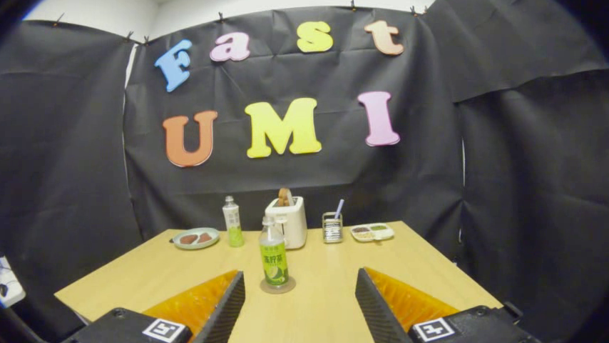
* **camera range to the point at (345, 203) (centimetres):** 103.6
* **larger camera distance the toaster @ (287, 220) or the wooden table @ (297, 335):** toaster
* **the point at (351, 124) to the bottle @ (273, 255) depth separation (centimetres):** 52.7
